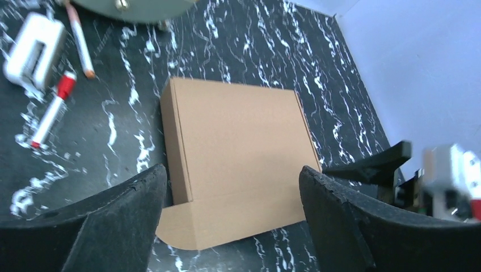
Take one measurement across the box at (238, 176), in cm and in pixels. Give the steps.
Actual span: about 24.6 cm
Opposite edges: (236, 240), (242, 85)
Span in pixels = sqrt((242 - 236)^2 + (240 - 85)^2) = 155 px
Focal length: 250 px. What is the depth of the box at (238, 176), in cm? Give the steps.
Distance from the camera = focal length * actual span / span in pixels = 250 * 24.6 / 155 = 39.7 cm
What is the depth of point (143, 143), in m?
0.364
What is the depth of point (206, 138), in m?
0.351
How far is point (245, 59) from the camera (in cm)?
55.0
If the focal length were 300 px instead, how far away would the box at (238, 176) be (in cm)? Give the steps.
Distance from the camera = focal length * actual span / span in pixels = 300 * 24.6 / 155 = 47.6 cm
